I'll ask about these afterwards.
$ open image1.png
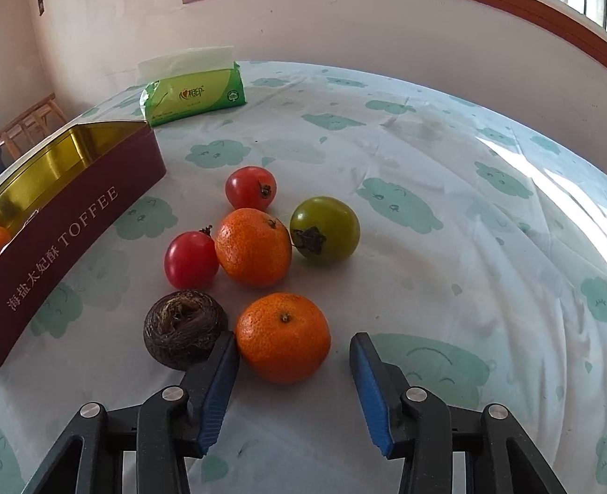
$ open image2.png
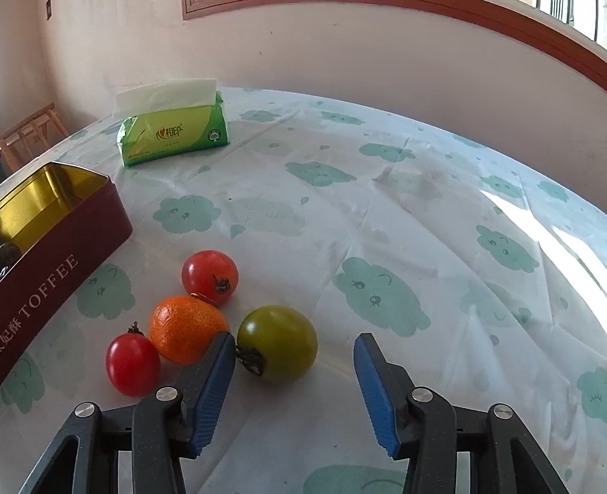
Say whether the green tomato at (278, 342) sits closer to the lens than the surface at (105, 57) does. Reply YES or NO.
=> YES
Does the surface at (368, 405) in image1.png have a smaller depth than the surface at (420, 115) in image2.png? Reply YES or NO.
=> YES
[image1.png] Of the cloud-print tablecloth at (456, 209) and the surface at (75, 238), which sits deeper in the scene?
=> cloud-print tablecloth at (456, 209)
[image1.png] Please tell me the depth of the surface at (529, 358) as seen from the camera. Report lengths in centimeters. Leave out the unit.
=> 10.8
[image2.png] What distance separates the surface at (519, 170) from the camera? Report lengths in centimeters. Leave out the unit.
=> 33.3
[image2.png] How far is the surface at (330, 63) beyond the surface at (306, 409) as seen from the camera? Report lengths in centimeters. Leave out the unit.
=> 50.4
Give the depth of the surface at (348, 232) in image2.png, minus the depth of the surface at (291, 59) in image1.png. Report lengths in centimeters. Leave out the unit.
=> -46.2
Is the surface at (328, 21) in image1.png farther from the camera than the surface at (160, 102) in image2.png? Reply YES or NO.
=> YES
